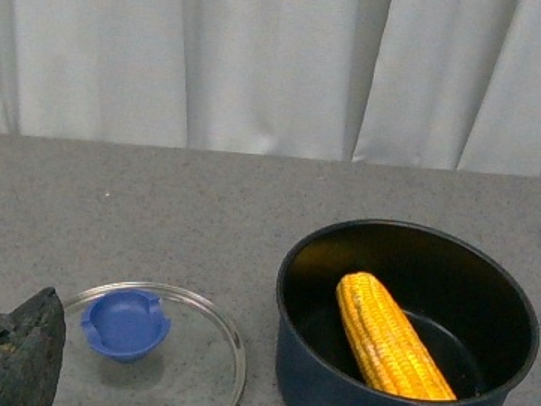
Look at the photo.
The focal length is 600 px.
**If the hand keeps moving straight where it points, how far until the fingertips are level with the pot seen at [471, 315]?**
Approximately 10.6 in.

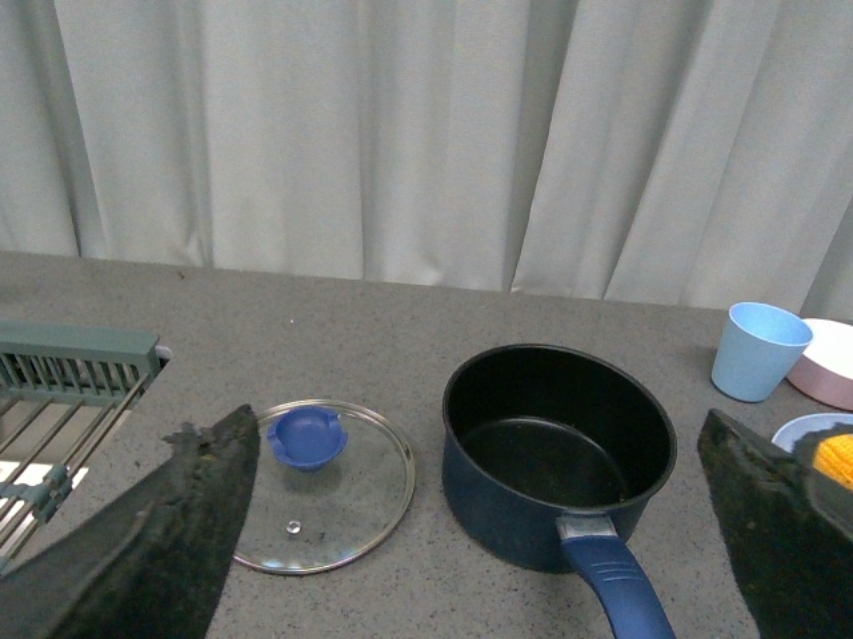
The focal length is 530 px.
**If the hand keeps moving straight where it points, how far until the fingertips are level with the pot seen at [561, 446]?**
Approximately 10.9 in.

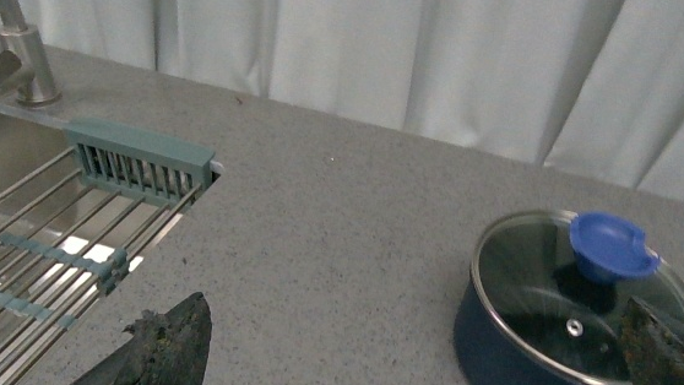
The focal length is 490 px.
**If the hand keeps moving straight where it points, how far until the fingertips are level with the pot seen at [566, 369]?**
Approximately 5.3 in.

